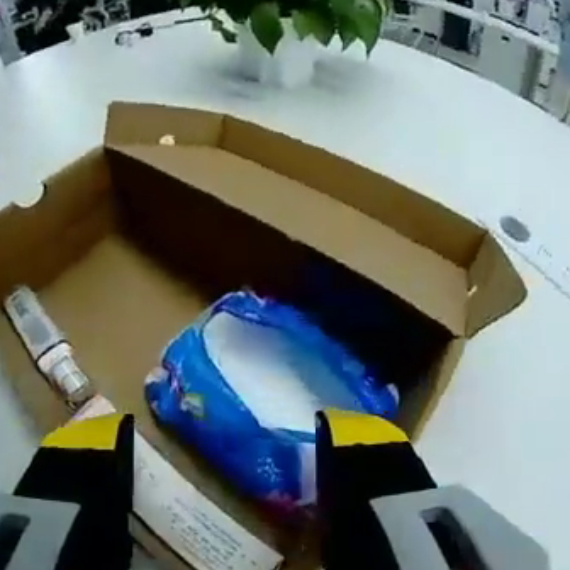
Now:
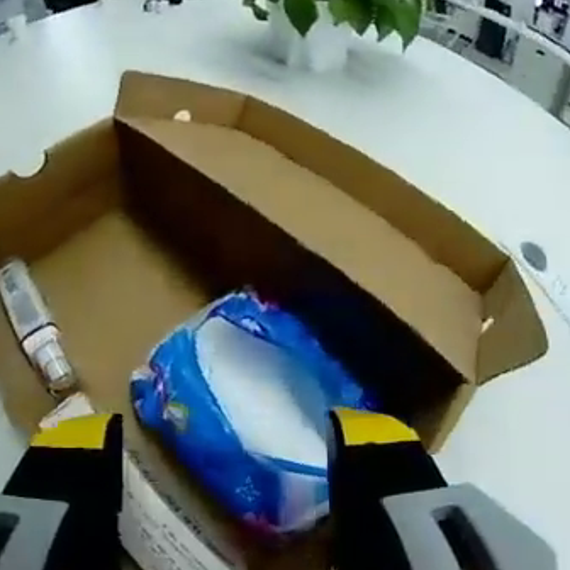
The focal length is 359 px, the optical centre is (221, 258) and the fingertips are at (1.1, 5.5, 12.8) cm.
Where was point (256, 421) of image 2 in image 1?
[269, 401]
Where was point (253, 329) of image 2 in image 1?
[256, 319]
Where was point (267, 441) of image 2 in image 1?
[282, 417]
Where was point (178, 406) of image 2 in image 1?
[195, 395]
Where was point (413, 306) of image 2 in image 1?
[401, 283]
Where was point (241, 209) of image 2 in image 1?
[234, 216]
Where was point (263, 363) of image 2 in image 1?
[269, 351]
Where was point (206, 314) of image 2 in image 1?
[210, 312]
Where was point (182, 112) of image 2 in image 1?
[166, 137]
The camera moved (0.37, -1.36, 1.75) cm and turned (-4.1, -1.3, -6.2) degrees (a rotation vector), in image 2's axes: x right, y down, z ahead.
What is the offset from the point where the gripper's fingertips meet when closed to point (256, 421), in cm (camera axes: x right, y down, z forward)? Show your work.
Same point in image 1: (269, 401)
Lens distortion: significant, but it mostly cancels in the depth
Corrected for the turn = (269, 401) rotated by (4.1, 1.3, 6.2) degrees = (262, 377)
Shift in y = 377 - 421 = -44 px
Pixels from centre = 377 - 258 = 119 px
Depth = (focal length * move down - pixels from centre * move ahead) / shift = (359 * (-1.36) - 119 * 1.75) / (-44) = (-488.24 - 208.25) / (-44) = -696.49 / (-44) = 15.8 cm
Right of the camera ~ 1.7 cm
Down from the camera ~ 7.8 cm
Offset = (right, down, depth) - fingertips = (1.7, 7.8, 15.8) - (1.1, 5.5, 12.8) = (0.6, 2.3, 3.0) cm
Between the fingers? no
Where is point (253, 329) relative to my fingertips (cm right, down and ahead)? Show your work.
Same point in image 1: (256, 319)
Lens distortion: small
Corrected for the turn = (256, 319) rotated by (4.1, 1.3, 6.2) degrees = (258, 297)
Shift in y = 297 - 329 = -32 px
Pixels from centre = 297 - 258 = 39 px
Depth = (focal length * move down - pixels from centre * move ahead) / shift = (359 * (-1.36) - 39 * 1.75) / (-32) = (-488.24 - 68.25) / (-32) = -556.49 / (-32) = 17.4 cm
Right of the camera = (x - centre x) * depth / focal length = (253 - 221) * 17.4 / 359 = 1.6 cm
Down from the camera = (y - centre y) * depth / focal length = (329 - 258) * 17.4 / 359 = 3.4 cm
Offset = (right, down, depth) - fingertips = (1.6, 3.4, 17.4) - (1.1, 5.5, 12.8) = (0.5, -2.1, 4.6) cm
Between the fingers? no
